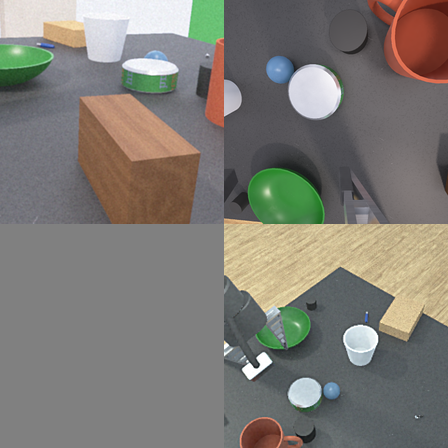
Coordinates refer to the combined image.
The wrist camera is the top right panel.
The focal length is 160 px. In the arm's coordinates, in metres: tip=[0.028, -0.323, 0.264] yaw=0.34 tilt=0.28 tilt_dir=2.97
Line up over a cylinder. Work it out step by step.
Cylinder: at (349, 31)
Going straight down, the gripper lands at: (342, 104)
Offset right in the picture ≈ 0.015 m
Offset up in the picture ≈ 0.101 m
Picture right, in the arm's axes = (cos(yaw), sin(yaw)) = (cos(0.34), sin(0.34)) = (0.943, 0.333)
Picture up, in the arm's axes = (-sin(yaw), cos(yaw)) = (-0.333, 0.943)
Move = offset right × picture right + offset up × picture up = 0.015 × (0.943, 0.333) + 0.101 × (-0.333, 0.943) = (-0.019, 0.100) m
Goal = tip + move = (0.028, -0.323) + (-0.019, 0.100) = (0.009, -0.223) m
Length of the move = √((-0.019)² + 0.100²) = 0.102 m
Lined up already (within 0.02 m)? 0.102 ≥ 0.02, so no
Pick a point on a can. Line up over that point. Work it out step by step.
Can: at (315, 91)
Going straight down, the gripper lands at: (342, 104)
Offset right in the picture ≈ -0.034 m
Offset up in the picture ≈ 0.026 m
Picture right, in the arm's axes = (cos(yaw), sin(yaw)) = (cos(0.34), sin(0.34)) = (0.943, 0.333)
Picture up, in the arm's axes = (-sin(yaw), cos(yaw)) = (-0.333, 0.943)
Move = offset right × picture right + offset up × picture up = -0.034 × (0.943, 0.333) + 0.026 × (-0.333, 0.943) = (-0.041, 0.013) m
Goal = tip + move = (0.028, -0.323) + (-0.041, 0.013) = (-0.013, -0.310) m
Length of the move = √((-0.041)² + 0.013²) = 0.043 m
Lined up already (within 0.02 m)? 0.043 ≥ 0.02, so no
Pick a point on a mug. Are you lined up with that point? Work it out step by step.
Mug: at (431, 38)
Going straight down, the gripper lands at: (342, 104)
Offset right in the picture ≈ 0.119 m
Offset up in the picture ≈ 0.093 m
Picture right, in the arm's axes = (cos(yaw), sin(yaw)) = (cos(0.34), sin(0.34)) = (0.943, 0.333)
Picture up, in the arm's axes = (-sin(yaw), cos(yaw)) = (-0.333, 0.943)
Move = offset right × picture right + offset up × picture up = 0.119 × (0.943, 0.333) + 0.093 × (-0.333, 0.943) = (0.081, 0.127) m
Goal = tip + move = (0.028, -0.323) + (0.081, 0.127) = (0.109, -0.196) m
Length of the move = √(0.081² + 0.127²) = 0.151 m
Lined up (within 0.02 m)? 0.151 ≥ 0.02, so no
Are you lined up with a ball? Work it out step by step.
Ball: at (280, 69)
Going straight down, the gripper lands at: (342, 104)
Offset right in the picture ≈ -0.087 m
Offset up in the picture ≈ 0.058 m
Picture right, in the arm's axes = (cos(yaw), sin(yaw)) = (cos(0.34), sin(0.34)) = (0.943, 0.333)
Picture up, in the arm's axes = (-sin(yaw), cos(yaw)) = (-0.333, 0.943)
Move = offset right × picture right + offset up × picture up = -0.087 × (0.943, 0.333) + 0.058 × (-0.333, 0.943) = (-0.101, 0.026) m
Goal = tip + move = (0.028, -0.323) + (-0.101, 0.026) = (-0.073, -0.297) m
Length of the move = √((-0.101)² + 0.026²) = 0.104 m
Lined up (within 0.02 m)? 0.104 ≥ 0.02, so no
